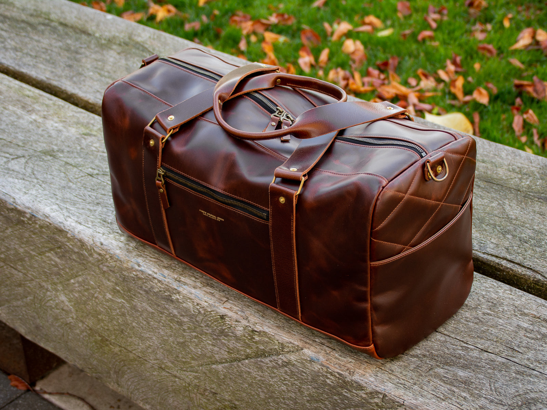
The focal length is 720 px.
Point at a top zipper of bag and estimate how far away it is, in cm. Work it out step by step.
Position in the image: (290, 118)
Opposite edges: (158, 59), (425, 155)
Size in pixels = √((425 - 158)² + (155 - 59)²) = 284 px
Real size ≈ 43.7 cm
Depth = focal length × real size / size in pixels = 720 × 43.7 / 284 = 110.8 cm
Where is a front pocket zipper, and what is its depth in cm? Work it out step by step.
Position in the image: (212, 194)
Opposite edges: (157, 171), (269, 217)
Size in pixels = √((269 - 157)² + (217 - 171)²) = 121 px
Real size ≈ 18.1 cm
Depth = focal length × real size / size in pixels = 720 × 18.1 / 121 = 107.7 cm
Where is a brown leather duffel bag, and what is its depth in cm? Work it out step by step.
Position in the image: (296, 195)
Opposite edges: (102, 105), (471, 277)
Size in pixels = √((471 - 102)² + (277 - 105)²) = 407 px
Real size ≈ 59.7 cm
Depth = focal length × real size / size in pixels = 720 × 59.7 / 407 = 105.6 cm
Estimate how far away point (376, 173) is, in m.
0.965
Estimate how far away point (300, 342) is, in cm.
109.3
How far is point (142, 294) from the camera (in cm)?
122.8
